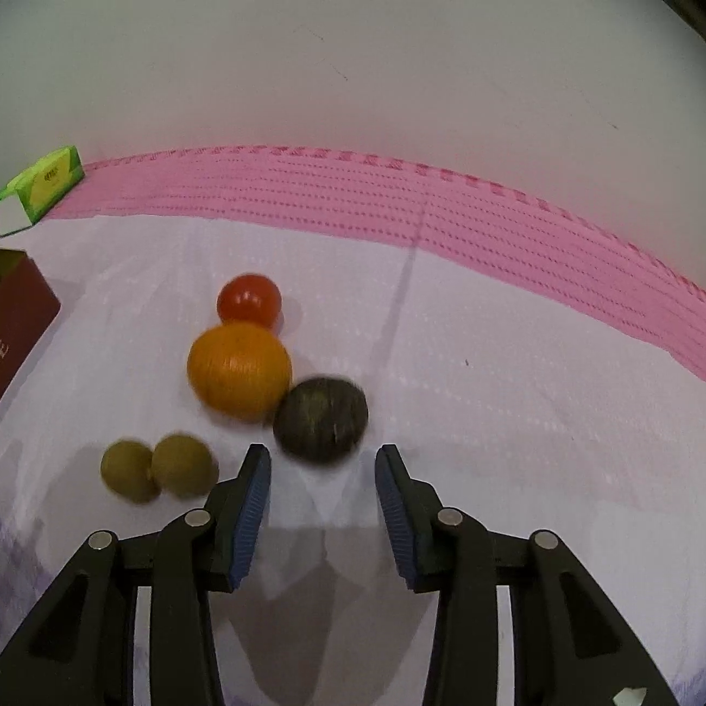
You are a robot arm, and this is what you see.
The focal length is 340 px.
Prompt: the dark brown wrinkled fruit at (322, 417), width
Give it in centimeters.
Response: 3.2 cm.

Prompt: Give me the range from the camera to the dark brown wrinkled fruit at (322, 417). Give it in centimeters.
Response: 11.4 cm.

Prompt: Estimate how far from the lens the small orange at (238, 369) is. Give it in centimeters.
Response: 11.6 cm.

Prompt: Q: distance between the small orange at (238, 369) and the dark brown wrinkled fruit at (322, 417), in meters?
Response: 0.034 m.

